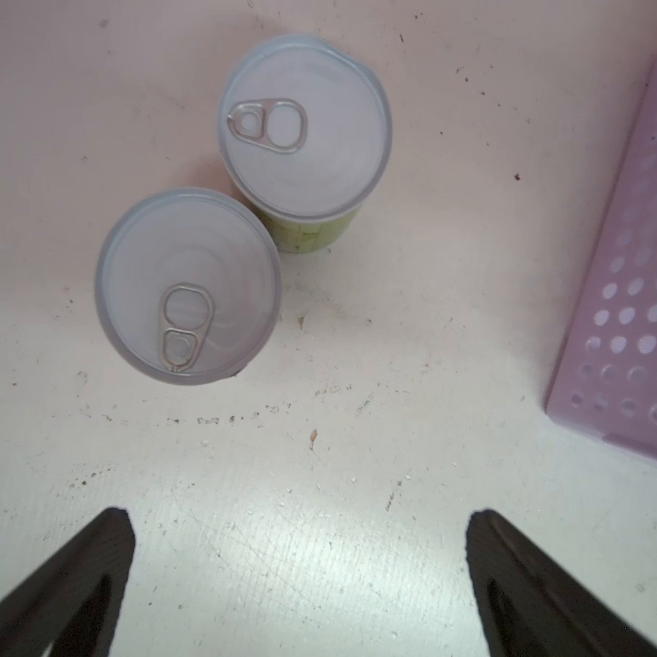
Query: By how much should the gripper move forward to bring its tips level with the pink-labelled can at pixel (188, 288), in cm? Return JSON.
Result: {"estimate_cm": 7.7}
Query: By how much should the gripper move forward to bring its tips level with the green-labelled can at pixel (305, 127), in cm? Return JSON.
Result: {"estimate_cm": 11.1}
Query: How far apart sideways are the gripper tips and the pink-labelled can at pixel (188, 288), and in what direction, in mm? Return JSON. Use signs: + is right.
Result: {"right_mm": -44}
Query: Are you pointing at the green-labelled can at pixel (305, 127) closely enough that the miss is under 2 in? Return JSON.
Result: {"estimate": false}
